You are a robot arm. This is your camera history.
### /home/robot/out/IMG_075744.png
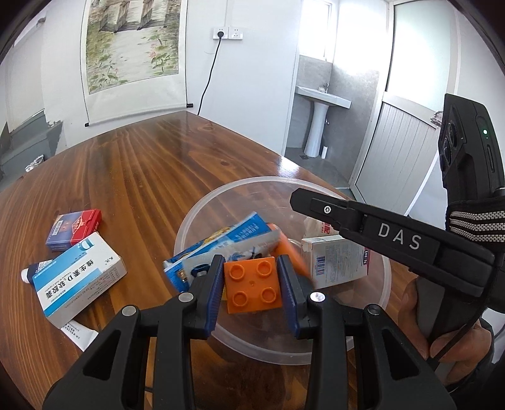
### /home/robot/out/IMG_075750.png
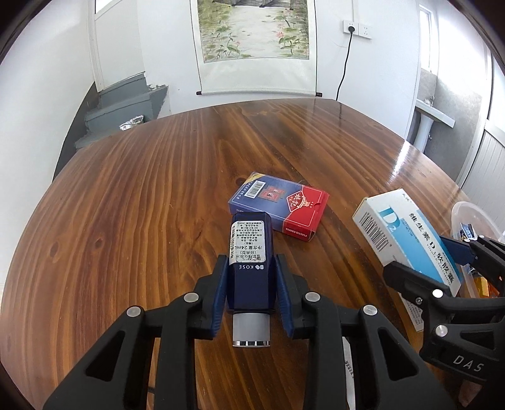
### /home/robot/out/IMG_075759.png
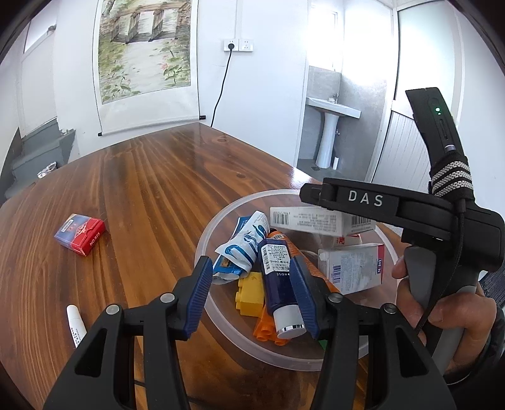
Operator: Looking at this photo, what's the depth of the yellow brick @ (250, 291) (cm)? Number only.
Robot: 14.9
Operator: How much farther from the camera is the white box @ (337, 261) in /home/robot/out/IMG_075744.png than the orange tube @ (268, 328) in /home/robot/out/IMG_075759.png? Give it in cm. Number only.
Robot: 4.0
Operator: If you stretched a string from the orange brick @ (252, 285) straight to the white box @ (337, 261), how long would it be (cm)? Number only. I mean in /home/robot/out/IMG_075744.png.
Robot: 10.1
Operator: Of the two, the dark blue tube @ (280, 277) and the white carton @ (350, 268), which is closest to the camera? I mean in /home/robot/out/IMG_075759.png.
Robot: dark blue tube
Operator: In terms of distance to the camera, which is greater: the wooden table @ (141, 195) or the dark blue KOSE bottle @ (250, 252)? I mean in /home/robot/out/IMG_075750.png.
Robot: wooden table
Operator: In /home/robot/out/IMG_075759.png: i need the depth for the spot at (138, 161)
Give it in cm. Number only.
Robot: 41.7
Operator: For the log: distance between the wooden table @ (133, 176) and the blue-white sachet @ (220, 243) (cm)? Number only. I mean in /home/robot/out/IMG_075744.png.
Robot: 26.6
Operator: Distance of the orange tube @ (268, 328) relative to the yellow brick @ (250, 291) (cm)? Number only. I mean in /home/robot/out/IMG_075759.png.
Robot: 3.5
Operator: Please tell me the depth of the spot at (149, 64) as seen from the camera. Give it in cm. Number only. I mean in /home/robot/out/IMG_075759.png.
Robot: 79.3
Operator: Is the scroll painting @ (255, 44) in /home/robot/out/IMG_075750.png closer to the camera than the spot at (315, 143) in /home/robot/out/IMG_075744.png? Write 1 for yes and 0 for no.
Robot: 1
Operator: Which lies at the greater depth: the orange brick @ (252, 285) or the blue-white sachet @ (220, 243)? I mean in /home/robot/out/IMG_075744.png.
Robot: blue-white sachet
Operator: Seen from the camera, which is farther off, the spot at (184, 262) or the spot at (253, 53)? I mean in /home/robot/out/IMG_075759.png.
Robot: spot at (253, 53)
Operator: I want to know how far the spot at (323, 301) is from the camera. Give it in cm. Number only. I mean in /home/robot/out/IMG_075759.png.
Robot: 7.3
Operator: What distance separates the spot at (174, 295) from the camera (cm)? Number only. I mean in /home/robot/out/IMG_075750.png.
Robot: 14.5
